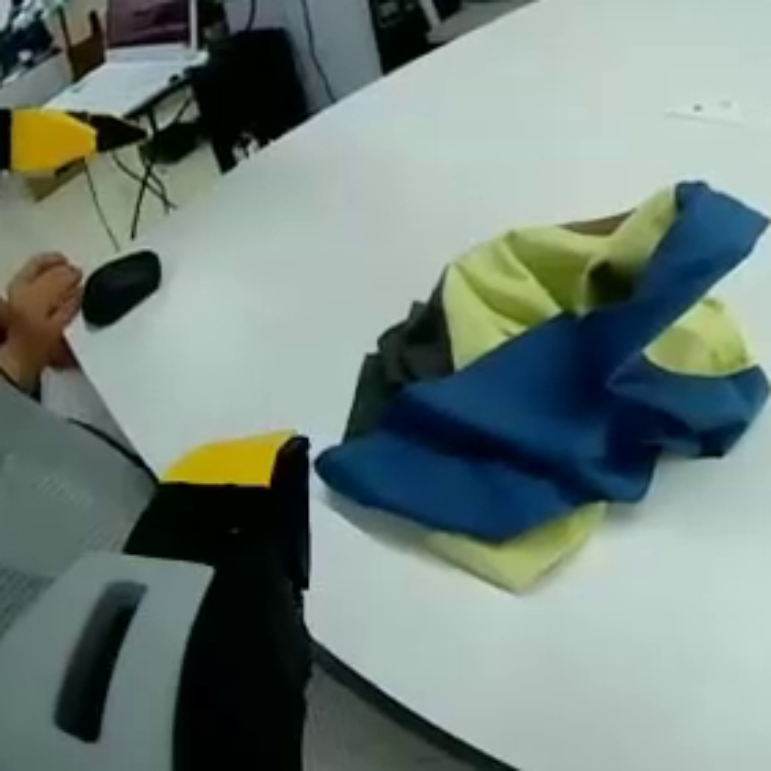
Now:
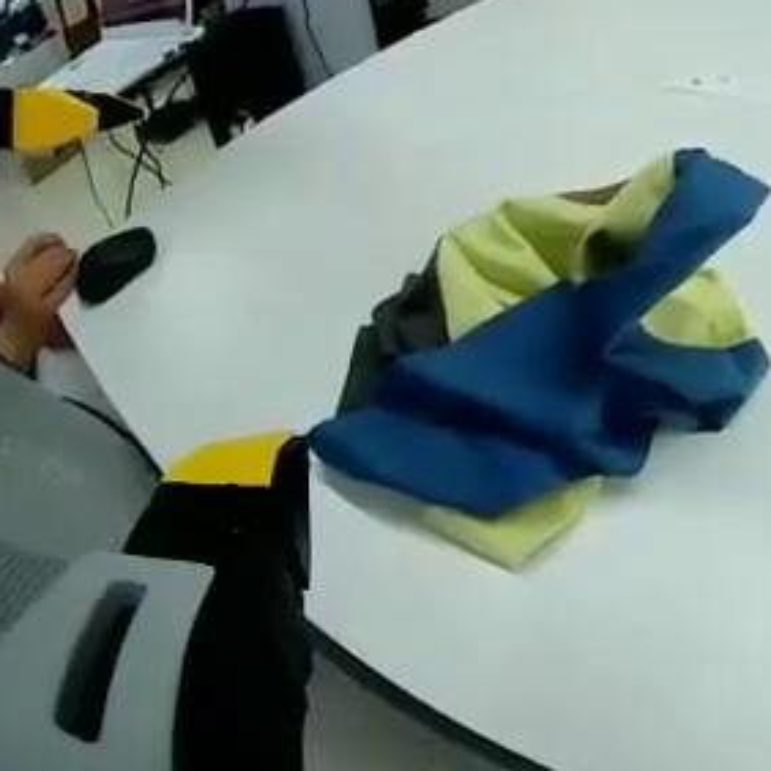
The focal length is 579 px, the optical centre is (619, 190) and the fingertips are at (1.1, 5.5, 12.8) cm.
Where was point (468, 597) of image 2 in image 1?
[474, 617]
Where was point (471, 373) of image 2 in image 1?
[475, 401]
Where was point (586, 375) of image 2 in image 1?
[590, 405]
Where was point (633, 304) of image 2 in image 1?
[637, 335]
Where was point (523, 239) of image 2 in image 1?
[527, 269]
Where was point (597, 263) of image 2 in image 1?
[600, 296]
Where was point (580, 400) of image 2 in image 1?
[584, 428]
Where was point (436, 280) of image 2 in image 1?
[441, 309]
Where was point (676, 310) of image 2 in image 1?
[679, 339]
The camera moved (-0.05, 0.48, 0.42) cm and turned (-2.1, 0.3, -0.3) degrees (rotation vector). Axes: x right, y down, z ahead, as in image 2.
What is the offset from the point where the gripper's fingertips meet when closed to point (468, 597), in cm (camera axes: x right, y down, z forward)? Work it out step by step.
Same point in image 1: (474, 617)
Lens distortion: too large to triangulate
Depth ≈ 20.1 cm
Right of the camera ≈ -6.6 cm
Down from the camera ≈ 17.8 cm
Offset = (right, down, depth) − fingertips = (-6.6, 17.8, 20.1) − (1.1, 5.5, 12.8) = (-7.7, 12.3, 7.3) cm
Between the fingers? no
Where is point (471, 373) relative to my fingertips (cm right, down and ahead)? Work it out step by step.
Same point in image 1: (475, 401)
Lens distortion: too large to triangulate
Depth ≈ 25.2 cm
Right of the camera ≈ -6.8 cm
Down from the camera ≈ 8.5 cm
Offset = (right, down, depth) − fingertips = (-6.8, 8.5, 25.2) − (1.1, 5.5, 12.8) = (-7.9, 3.0, 12.4) cm
Between the fingers? no
